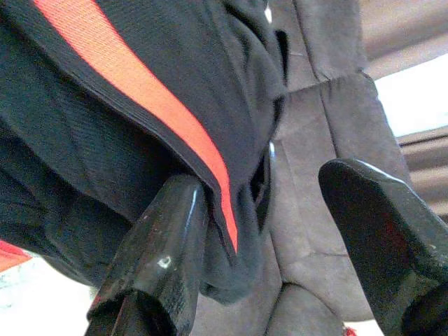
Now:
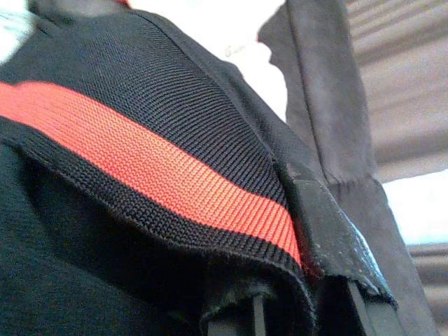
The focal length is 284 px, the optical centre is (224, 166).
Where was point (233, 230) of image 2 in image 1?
out of view
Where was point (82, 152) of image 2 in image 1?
out of view
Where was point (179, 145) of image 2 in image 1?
out of view
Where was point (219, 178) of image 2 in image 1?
out of view
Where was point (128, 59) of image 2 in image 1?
out of view
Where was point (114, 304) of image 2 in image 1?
out of view
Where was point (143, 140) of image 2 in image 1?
out of view
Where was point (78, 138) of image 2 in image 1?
out of view
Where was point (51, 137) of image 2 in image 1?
out of view
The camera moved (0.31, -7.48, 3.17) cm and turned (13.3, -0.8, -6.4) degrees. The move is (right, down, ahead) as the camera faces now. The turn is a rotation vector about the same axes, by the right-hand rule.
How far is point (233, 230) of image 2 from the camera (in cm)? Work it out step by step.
In image 1: out of view, so can't triangulate
Depth by eye ~ 5.8 cm
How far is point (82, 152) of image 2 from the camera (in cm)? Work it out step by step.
In image 1: out of view, so can't triangulate
Depth by eye ~ 6.2 cm
